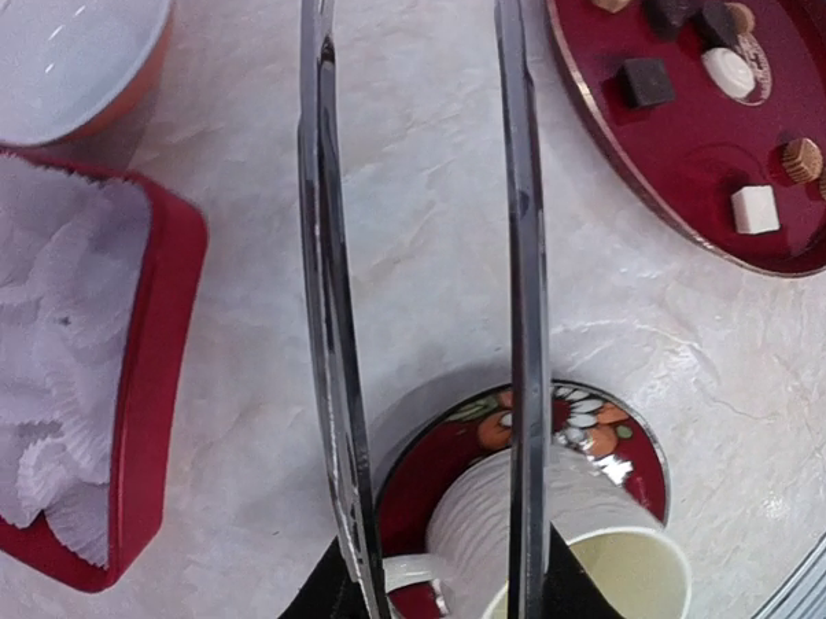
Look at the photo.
**Question:** Shift needed to aim at the white cube at x=755, y=206, excluding any forward motion? [metres]
**Answer:** right by 0.18 m and up by 0.03 m

**Question:** Gripper needs to go left or right to reach the red box at x=174, y=251?
**Answer:** left

**Question:** Up-down offset from the TCP line to the dark red oval plate at x=690, y=151, per the wrist camera? [metres]
**Answer:** up by 0.05 m

**Question:** What's the along-axis gap between the gripper tips and the white cube at x=755, y=206? [metres]
**Answer:** approx. 0.17 m

**Question:** how far to the chocolate at x=645, y=83 from the fingertips
[metres]
**Answer:** approx. 0.24 m

**Question:** Which direction along the image's vertical axis must the gripper shift to point at the red box at x=174, y=251?
**Answer:** up

**Question:** Along the approach direction, how far must the gripper still advance to reach the red box at x=174, y=251? [metres]
**Answer:** approx. 0.10 m

**Question:** How far in front of the end effector tip, along its axis, is the dark red oval plate at x=690, y=151? [metres]
**Answer:** approx. 0.20 m

